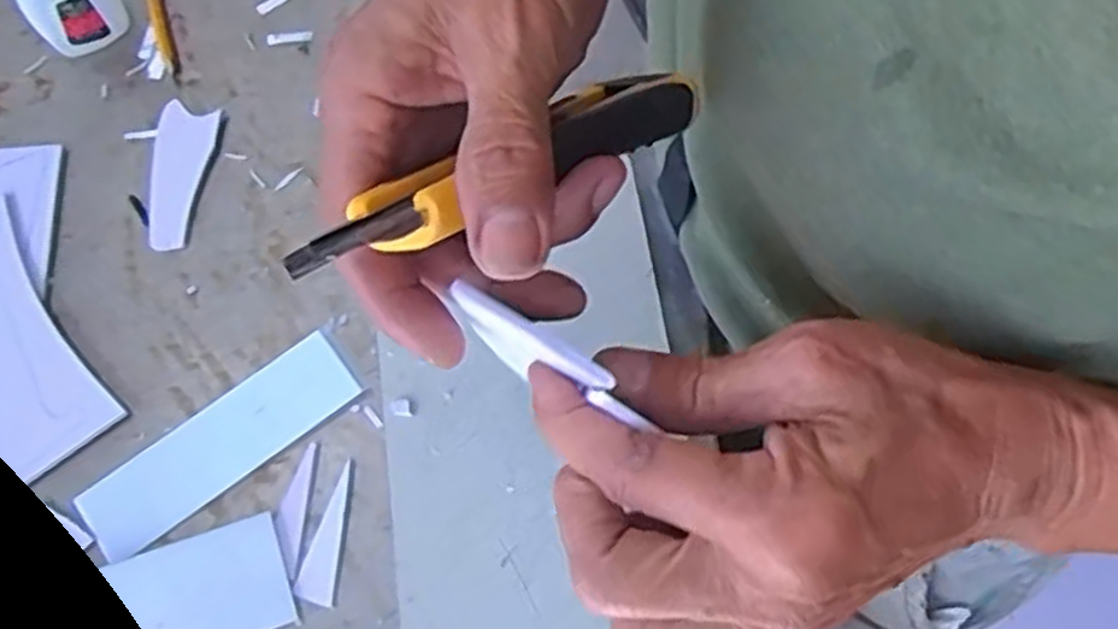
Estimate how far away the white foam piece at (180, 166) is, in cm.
46.5
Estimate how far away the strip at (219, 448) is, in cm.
42.1
